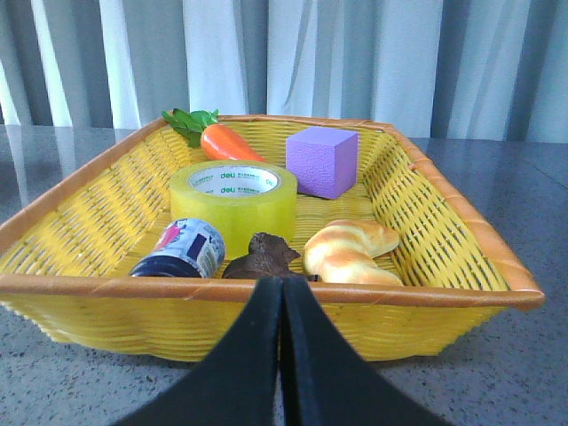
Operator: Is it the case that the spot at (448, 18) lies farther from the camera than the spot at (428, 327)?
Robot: Yes
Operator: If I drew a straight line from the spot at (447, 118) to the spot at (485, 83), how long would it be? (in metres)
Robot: 0.078 metres
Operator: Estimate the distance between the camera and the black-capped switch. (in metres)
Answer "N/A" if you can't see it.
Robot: N/A
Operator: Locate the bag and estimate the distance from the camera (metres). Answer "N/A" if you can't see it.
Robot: N/A
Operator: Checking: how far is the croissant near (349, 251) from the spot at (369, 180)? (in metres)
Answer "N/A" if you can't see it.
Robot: 0.214 metres
